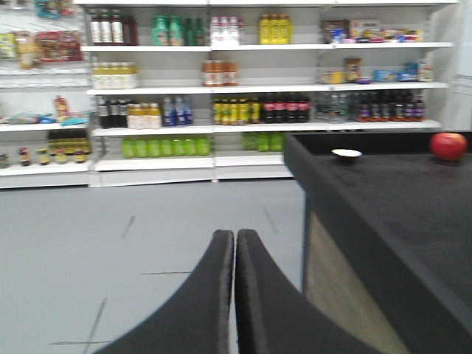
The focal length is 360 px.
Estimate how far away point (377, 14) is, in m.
2.958
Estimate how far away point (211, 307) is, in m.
0.073
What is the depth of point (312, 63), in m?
3.088
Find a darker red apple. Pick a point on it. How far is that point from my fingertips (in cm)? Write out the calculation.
Where the fingertips would meet: pixel (235, 257), depth ≈ 12.0 cm
Darker red apple: pixel (448, 147), depth ≈ 113.2 cm
Forward = object depth - fingertip depth = 113.2 - 12.0 = 101.2 cm
Right of the fingertips ≈ 65.2 cm
Down from the fingertips ≈ -9.0 cm
Distance = √(forward² + right² + down²) = √(101.2² + 65.2² + (-9.0)²) = 120.7 cm
